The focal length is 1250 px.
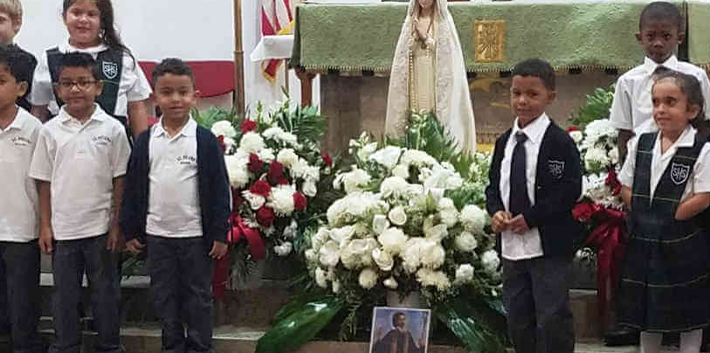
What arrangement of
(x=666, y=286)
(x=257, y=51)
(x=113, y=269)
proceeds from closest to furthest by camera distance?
(x=666, y=286) < (x=113, y=269) < (x=257, y=51)

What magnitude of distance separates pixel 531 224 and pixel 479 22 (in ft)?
7.66

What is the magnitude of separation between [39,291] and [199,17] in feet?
16.6

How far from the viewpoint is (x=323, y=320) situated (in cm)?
483

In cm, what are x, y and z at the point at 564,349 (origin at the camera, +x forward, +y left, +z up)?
(434, -73, -60)

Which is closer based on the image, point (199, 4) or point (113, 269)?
point (113, 269)

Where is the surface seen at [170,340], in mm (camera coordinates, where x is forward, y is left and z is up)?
(4810, 704, -626)

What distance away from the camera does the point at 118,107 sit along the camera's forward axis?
5.18m

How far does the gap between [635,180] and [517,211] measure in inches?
16.4

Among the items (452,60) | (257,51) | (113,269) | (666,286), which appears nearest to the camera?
(666,286)

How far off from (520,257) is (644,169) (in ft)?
1.70

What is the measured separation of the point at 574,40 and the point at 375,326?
2237 millimetres

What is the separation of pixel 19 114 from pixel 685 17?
10.2 feet

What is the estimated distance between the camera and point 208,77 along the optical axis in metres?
9.80

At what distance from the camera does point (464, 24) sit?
21.0 ft

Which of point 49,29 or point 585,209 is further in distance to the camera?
point 49,29

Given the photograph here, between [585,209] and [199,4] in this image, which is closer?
[585,209]

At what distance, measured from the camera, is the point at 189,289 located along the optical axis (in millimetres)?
4748

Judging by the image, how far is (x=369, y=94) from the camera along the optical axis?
6691 millimetres

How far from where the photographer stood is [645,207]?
13.7ft

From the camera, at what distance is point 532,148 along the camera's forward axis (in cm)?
431

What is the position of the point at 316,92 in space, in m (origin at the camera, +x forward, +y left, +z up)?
(10.53, 0.32, 0.71)

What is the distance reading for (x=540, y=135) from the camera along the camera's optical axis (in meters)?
4.30
